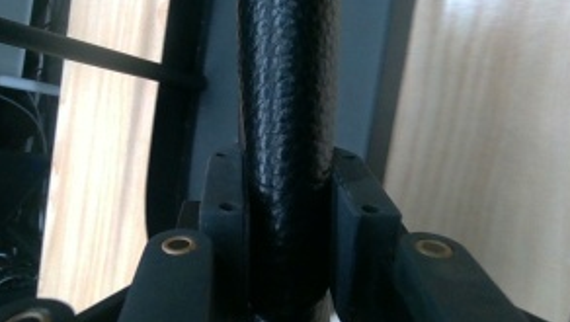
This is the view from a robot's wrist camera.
Camera-to-black textured bar at (x=287, y=69) range? Answer: 8.6 centimetres
Of point (x=139, y=88) and point (x=243, y=170), which sits deeper in the scene? Answer: point (x=139, y=88)
depth of point (x=10, y=161) Answer: 168.7 centimetres
I'd like the distance from the camera to point (x=94, y=244). Answer: 38.2 centimetres
Estimate how far from the lens point (x=547, y=299) is. Answer: 18.2 centimetres
What's farther from the viewpoint: point (x=108, y=0) or point (x=24, y=36)? Answer: point (x=108, y=0)
how far is it point (x=139, y=88) to the black textured bar at (x=287, y=69) Answer: 29.5 centimetres
Point (x=108, y=0) is how far from point (x=243, y=170)? Answer: 36.4 centimetres
